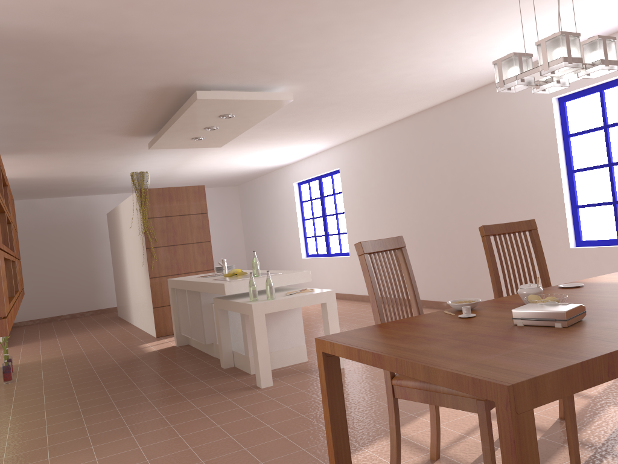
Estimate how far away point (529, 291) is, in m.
2.107
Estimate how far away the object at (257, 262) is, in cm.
487.8
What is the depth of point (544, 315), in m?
1.740
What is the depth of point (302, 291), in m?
4.570
